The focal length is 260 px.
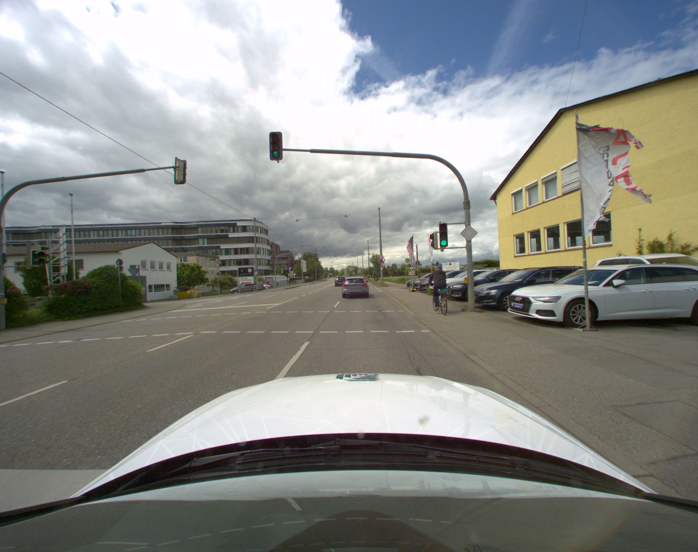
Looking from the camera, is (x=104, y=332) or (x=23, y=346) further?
(x=104, y=332)

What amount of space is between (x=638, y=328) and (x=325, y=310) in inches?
387

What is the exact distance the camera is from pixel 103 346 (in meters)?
6.68

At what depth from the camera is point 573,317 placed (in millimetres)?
6171

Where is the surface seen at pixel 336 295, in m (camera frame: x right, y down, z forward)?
(-1.44, 1.68, 21.48)

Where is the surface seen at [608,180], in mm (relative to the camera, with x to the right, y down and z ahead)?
(5406, -1959, 5551)

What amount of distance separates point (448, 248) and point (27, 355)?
11.8m

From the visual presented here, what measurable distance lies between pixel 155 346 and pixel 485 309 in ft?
33.4

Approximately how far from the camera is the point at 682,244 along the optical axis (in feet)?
34.3

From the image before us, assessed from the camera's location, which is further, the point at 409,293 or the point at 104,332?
the point at 409,293

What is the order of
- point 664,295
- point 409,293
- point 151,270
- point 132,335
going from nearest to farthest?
point 664,295
point 132,335
point 409,293
point 151,270

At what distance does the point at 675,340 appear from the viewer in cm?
495

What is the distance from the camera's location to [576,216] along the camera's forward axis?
15.2 metres

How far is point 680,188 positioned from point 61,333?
24.5 m

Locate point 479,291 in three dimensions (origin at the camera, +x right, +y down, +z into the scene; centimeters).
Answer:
(459, 61, 954)

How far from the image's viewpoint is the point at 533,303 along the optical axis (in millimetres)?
6389

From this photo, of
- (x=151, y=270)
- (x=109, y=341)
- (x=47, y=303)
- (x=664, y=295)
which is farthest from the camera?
(x=151, y=270)

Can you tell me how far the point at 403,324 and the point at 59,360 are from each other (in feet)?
26.4

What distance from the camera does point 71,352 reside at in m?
5.98

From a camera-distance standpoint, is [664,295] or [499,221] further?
[499,221]

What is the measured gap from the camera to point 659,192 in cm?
1122

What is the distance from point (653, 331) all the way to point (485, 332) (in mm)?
3364

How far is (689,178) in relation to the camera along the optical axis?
10.2m
